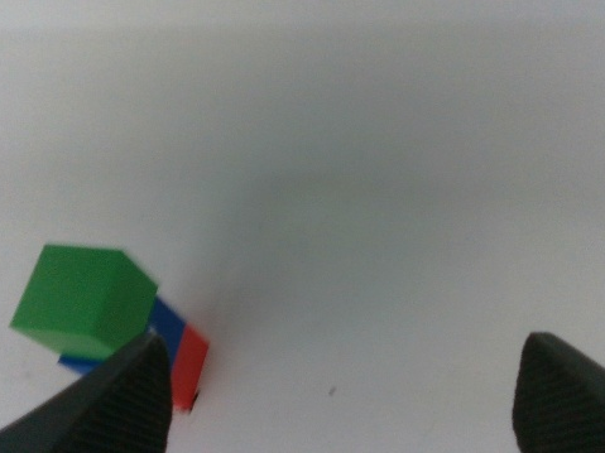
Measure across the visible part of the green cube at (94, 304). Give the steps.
Actual size ≈ 6.9 cm
Opposite edges: (32, 277), (145, 326)
Size in the image = sqrt((145 - 32)^2 + (326 - 277)^2) = 123 px
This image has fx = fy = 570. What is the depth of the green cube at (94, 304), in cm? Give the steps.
Distance from the camera = focal length * actual size / size in the image = 570 * 6.9 / 123 = 32.0 cm
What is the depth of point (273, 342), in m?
0.447
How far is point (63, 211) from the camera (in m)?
0.537
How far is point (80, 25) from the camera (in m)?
0.646
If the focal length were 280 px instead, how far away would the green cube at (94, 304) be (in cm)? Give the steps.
Distance from the camera = focal length * actual size / size in the image = 280 * 6.9 / 123 = 15.7 cm
